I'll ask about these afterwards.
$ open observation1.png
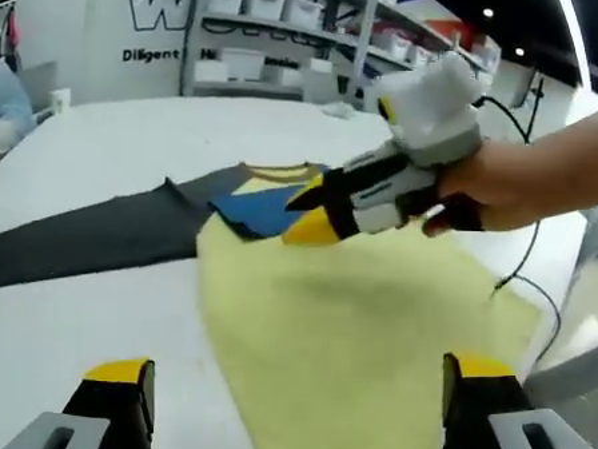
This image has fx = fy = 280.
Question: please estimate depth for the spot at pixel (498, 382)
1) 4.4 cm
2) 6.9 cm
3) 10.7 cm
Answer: 2

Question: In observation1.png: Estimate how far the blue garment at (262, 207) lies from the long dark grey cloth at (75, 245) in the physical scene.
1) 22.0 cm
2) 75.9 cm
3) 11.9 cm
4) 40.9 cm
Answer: 1

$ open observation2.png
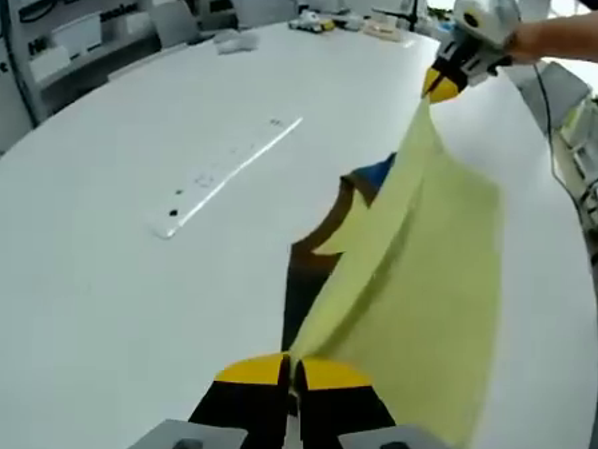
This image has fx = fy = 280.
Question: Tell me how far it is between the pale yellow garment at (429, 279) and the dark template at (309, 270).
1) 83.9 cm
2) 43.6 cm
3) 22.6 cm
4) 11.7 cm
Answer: 4

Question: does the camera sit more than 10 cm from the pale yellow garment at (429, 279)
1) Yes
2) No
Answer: 1

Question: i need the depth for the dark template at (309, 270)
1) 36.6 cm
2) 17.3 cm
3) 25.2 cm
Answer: 3

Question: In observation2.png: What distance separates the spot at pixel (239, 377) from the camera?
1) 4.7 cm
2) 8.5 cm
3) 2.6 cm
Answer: 2

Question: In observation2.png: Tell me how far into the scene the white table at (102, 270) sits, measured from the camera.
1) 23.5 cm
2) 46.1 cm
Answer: 1

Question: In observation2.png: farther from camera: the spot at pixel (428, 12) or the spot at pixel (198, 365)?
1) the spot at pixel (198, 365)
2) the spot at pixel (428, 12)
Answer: 2

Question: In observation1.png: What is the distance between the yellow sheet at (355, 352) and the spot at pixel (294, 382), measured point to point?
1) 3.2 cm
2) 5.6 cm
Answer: 2

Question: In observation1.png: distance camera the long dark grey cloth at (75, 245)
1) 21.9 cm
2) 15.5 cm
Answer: 1

